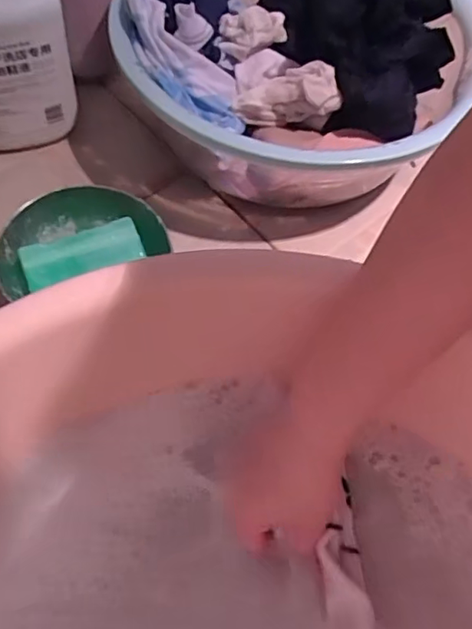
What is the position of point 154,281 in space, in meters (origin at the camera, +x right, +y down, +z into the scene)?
(-0.052, -0.021, 0.357)

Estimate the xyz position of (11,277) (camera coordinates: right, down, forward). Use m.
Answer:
(-0.202, -0.034, 0.496)

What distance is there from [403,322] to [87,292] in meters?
0.19

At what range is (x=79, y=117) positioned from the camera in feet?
2.09

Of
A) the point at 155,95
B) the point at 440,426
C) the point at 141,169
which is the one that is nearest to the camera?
the point at 440,426

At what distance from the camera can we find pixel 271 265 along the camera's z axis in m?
0.38

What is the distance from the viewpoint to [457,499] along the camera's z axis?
0.42 m

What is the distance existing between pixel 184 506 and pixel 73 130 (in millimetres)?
443

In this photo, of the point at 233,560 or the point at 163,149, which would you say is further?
the point at 163,149

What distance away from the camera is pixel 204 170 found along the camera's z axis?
0.60 metres

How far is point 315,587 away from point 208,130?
36.6cm

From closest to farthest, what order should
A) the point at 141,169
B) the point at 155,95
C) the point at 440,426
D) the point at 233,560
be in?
the point at 233,560
the point at 440,426
the point at 155,95
the point at 141,169

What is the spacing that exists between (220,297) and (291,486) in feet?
0.41

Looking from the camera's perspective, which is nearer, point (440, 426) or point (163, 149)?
point (440, 426)

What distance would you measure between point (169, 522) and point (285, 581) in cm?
8.4

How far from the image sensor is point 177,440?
1.392 ft

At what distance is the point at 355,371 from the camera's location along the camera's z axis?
0.33 metres

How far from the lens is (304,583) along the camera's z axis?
1.240 ft

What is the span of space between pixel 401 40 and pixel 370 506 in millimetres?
414

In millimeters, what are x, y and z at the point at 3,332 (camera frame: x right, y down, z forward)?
(-139, 11, 330)

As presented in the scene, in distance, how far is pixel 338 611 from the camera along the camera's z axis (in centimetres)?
37.1

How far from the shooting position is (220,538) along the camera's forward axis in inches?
15.16

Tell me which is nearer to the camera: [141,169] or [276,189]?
[276,189]
